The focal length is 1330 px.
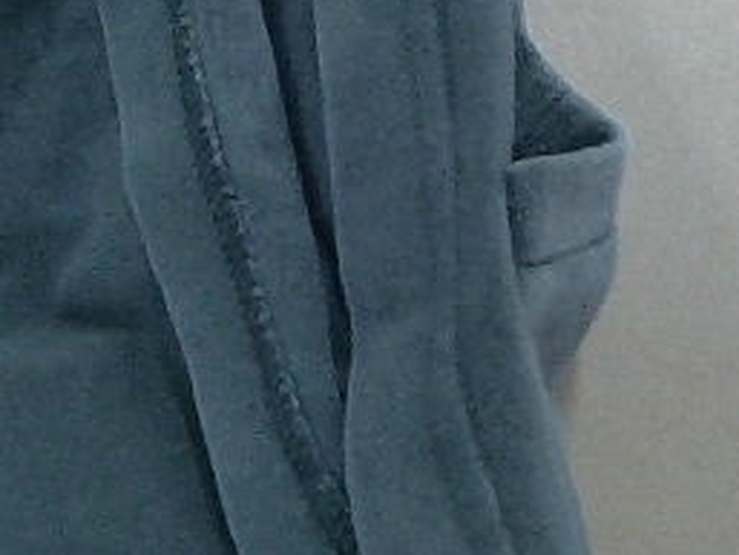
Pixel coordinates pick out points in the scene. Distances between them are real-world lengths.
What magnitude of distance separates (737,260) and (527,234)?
53mm

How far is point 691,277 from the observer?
22.9 centimetres

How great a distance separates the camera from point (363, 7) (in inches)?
8.28

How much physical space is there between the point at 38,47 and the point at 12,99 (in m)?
0.010

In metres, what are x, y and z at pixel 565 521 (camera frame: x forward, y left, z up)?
(0.194, -0.028, -0.035)

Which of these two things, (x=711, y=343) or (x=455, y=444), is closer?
(x=455, y=444)

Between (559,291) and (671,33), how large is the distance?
0.211ft

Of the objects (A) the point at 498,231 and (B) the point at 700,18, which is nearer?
(A) the point at 498,231

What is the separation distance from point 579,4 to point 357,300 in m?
0.075

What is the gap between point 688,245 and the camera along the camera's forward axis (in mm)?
230

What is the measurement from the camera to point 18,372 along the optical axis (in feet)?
0.746

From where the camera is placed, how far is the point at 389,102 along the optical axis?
0.205 m

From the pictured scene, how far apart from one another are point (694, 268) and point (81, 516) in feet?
0.364

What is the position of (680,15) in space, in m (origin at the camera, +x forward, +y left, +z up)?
(0.235, -0.055, 0.047)

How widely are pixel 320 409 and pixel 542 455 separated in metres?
0.034

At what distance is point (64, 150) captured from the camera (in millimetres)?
234

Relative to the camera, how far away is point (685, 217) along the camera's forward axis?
0.755 ft

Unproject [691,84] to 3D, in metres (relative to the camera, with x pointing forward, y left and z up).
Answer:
(0.233, -0.057, 0.034)

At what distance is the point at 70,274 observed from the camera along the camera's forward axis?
231mm

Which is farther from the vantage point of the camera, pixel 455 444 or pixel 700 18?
pixel 700 18

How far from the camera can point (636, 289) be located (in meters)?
0.230
